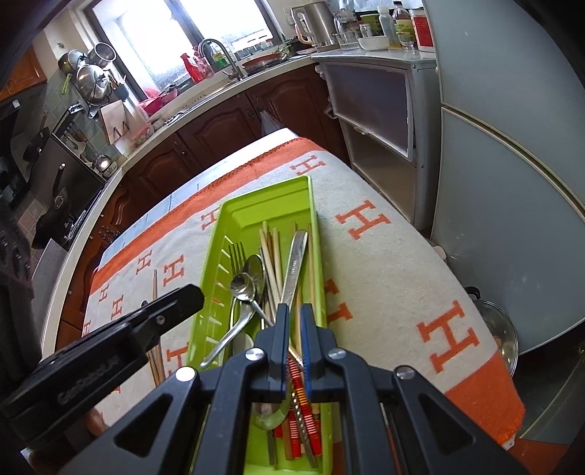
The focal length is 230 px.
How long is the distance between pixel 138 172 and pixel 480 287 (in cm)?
148.7

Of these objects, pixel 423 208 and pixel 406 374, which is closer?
pixel 406 374

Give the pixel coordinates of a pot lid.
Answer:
(501,335)

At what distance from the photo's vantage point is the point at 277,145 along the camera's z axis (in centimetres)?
43.0

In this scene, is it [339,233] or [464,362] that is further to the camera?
[339,233]

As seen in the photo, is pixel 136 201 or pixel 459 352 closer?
pixel 459 352

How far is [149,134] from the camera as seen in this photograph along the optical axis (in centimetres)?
101.6

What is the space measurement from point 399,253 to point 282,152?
30.1 cm

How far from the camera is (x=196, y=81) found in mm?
1056

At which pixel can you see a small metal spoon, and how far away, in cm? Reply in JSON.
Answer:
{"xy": [241, 284], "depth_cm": 22.4}

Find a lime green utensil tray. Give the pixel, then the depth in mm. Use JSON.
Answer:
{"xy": [270, 197], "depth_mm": 266}

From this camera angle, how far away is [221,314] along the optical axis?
0.214 meters

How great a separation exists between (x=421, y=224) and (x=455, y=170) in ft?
1.122

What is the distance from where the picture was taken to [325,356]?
3.08 inches

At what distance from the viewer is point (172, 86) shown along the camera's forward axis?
1027mm

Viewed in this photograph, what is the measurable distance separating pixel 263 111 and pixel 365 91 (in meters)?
0.496

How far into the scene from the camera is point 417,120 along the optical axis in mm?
458

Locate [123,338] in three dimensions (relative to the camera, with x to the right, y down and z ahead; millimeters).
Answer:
(-67, 34, 65)

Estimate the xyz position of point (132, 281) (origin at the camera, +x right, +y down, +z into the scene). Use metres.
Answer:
(-0.306, 0.057, 0.345)

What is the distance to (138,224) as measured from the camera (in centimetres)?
49.5
